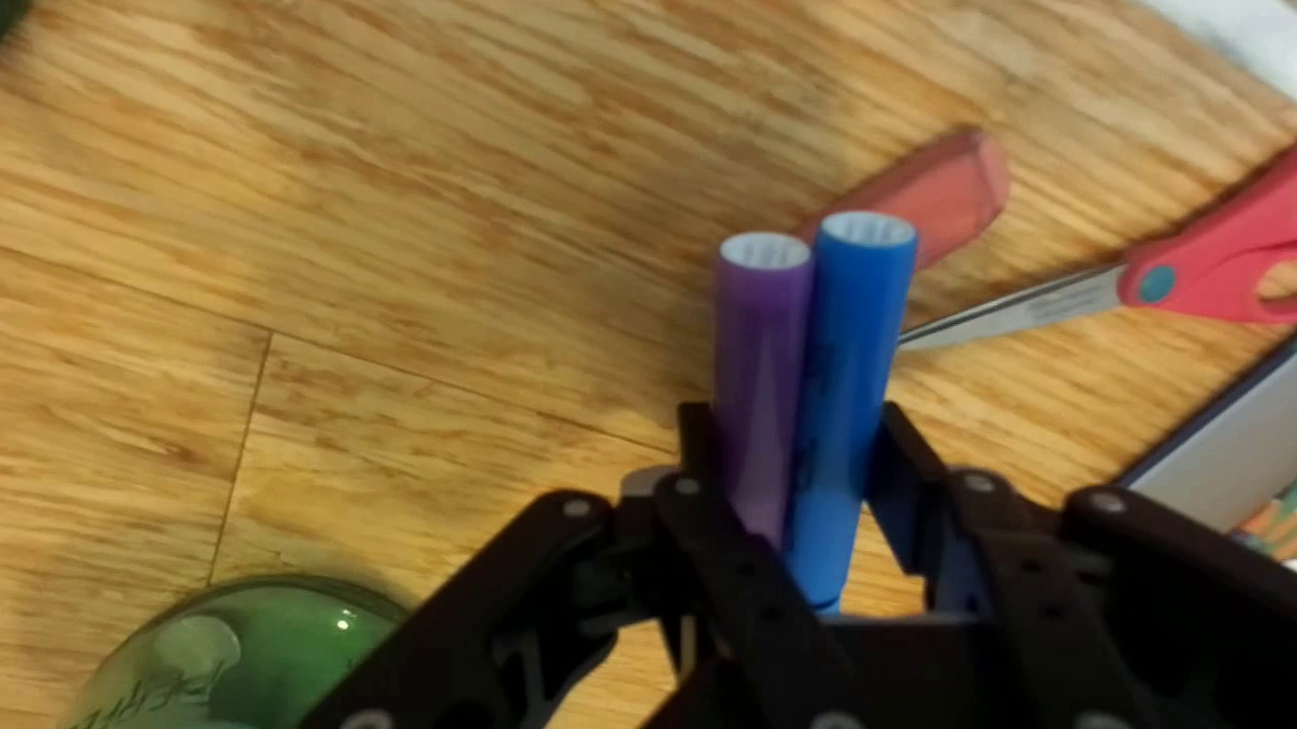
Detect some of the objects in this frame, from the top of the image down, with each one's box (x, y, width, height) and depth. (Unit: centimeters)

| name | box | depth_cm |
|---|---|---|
| pink eraser | [792, 129, 217, 140] | 15.5 |
| red scissors | [901, 146, 396, 203] | 17.8 |
| green glass bottle | [58, 577, 348, 152] | 15.9 |

